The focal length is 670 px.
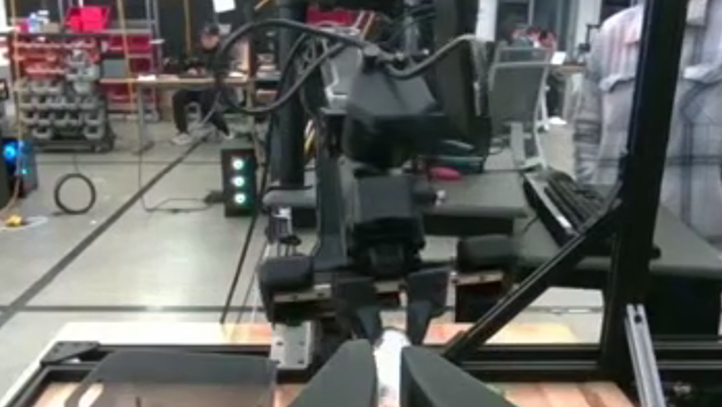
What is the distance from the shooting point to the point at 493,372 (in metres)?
0.714

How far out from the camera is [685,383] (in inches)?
28.63

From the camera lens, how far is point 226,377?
62.4cm

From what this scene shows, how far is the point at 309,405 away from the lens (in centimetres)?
7.9

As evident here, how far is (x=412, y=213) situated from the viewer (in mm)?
456
